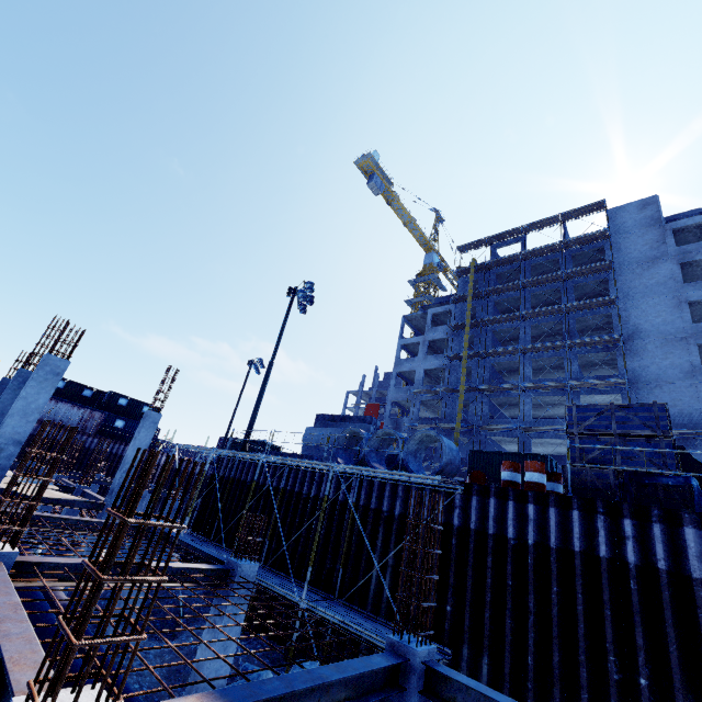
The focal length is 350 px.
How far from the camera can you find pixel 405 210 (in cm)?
6100

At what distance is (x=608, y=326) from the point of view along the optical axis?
35156 millimetres

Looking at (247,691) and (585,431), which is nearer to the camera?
(247,691)

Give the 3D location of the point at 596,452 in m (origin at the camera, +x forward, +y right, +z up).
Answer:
(9.56, 6.68, -2.76)

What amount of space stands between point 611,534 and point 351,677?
22.5ft

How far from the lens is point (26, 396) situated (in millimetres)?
9766

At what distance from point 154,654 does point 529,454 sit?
2533 centimetres

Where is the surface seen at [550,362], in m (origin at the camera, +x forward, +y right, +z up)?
(36.03, 20.44, -1.18)

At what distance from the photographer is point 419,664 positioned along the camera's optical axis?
5441 millimetres

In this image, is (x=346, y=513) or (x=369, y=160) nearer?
(x=346, y=513)

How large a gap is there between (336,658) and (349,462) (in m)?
6.48

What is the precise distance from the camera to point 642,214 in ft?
114

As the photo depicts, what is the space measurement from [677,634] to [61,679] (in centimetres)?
993

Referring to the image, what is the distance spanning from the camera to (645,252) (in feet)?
108

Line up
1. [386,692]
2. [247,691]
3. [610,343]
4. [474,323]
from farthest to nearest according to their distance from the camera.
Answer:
[474,323], [610,343], [386,692], [247,691]

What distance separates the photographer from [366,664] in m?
4.95

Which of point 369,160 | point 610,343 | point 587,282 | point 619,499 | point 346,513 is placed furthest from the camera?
point 369,160

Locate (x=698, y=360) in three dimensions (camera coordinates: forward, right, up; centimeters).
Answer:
(2708, 2678, -72)

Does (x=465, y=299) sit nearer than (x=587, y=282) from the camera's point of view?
No

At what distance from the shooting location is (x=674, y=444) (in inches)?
358

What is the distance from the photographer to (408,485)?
11750 mm

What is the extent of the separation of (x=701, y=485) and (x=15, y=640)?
1524cm

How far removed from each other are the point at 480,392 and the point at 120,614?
37.2m
